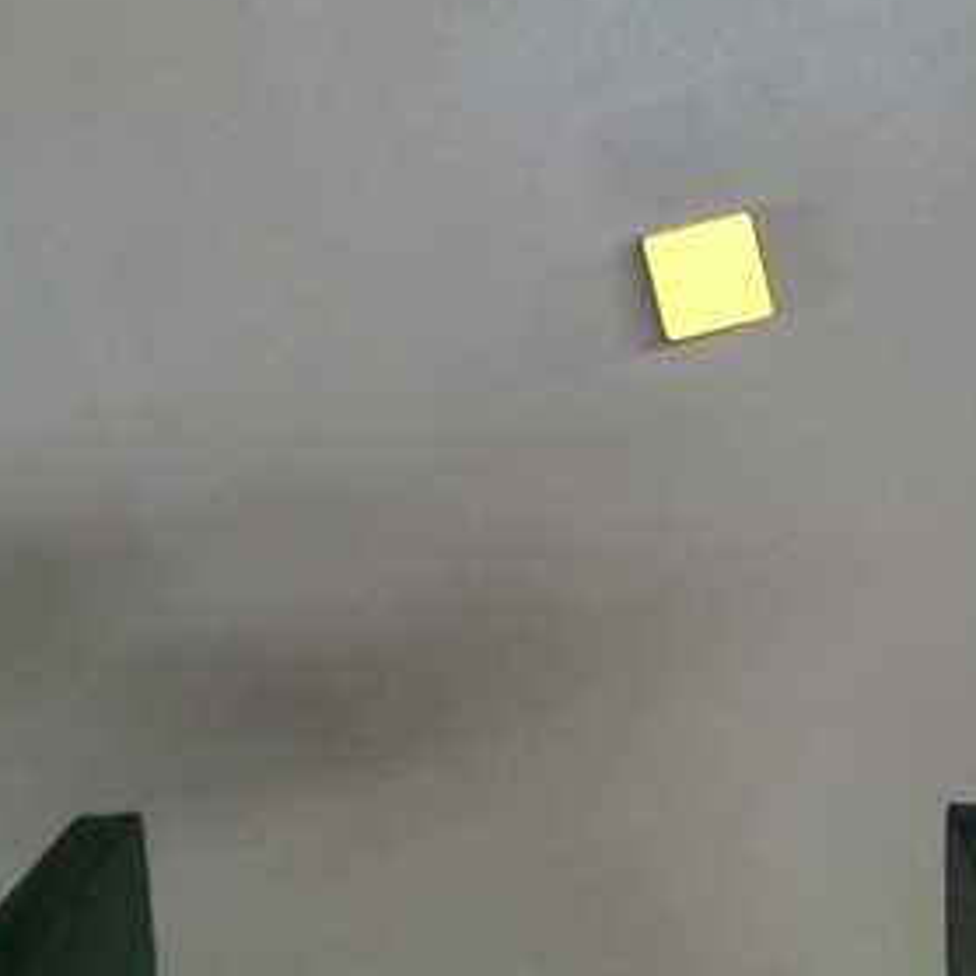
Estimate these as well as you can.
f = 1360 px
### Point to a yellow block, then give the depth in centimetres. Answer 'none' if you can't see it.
x=701, y=274, 63 centimetres

